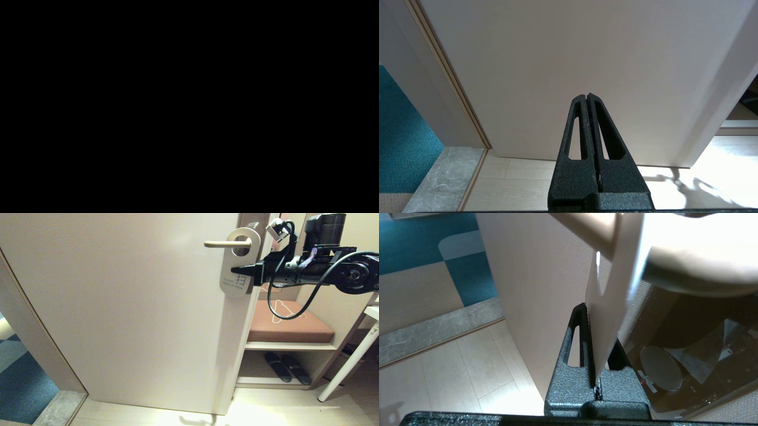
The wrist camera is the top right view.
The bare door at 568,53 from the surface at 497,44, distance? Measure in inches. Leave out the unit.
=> 9
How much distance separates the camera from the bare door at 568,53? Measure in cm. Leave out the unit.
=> 58
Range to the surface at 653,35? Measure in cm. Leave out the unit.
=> 51
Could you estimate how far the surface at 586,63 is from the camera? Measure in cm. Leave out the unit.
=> 59
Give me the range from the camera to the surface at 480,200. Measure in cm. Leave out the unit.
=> 83
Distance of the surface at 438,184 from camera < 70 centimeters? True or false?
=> False
